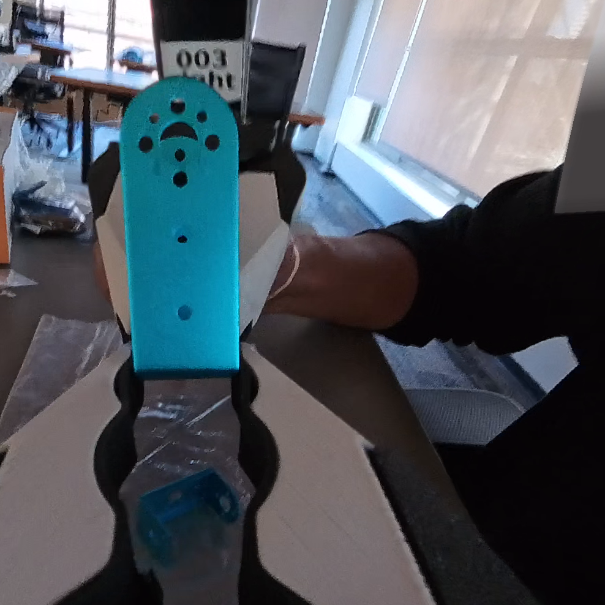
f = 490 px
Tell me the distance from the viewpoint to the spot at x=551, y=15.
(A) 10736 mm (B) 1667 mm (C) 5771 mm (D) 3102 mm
(D)

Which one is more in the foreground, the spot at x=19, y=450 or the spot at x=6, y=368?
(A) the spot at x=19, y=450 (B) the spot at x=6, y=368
(A)

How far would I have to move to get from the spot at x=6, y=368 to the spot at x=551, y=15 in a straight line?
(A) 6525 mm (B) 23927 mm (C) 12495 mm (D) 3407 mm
(D)

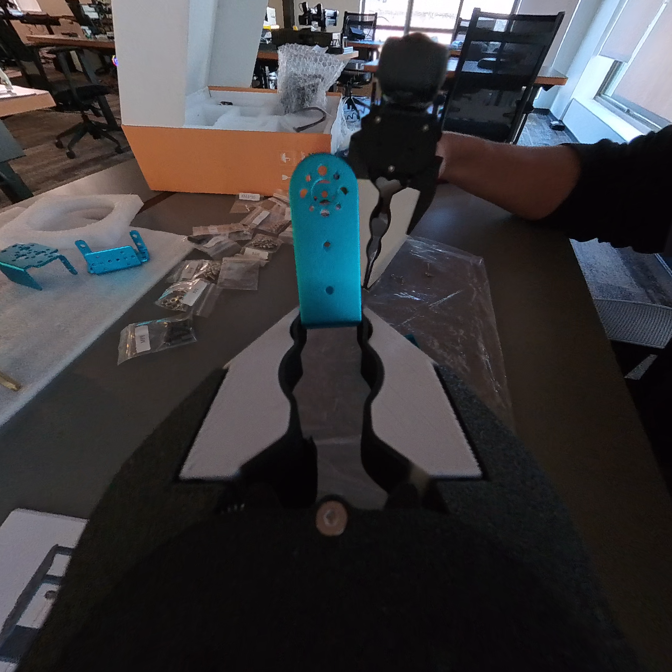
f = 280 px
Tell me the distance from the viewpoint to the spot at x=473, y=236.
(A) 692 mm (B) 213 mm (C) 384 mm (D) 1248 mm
(C)

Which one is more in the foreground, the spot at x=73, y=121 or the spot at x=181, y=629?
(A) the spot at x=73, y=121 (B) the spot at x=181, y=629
(B)

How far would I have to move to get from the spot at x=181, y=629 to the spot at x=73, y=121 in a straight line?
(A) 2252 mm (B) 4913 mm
(B)

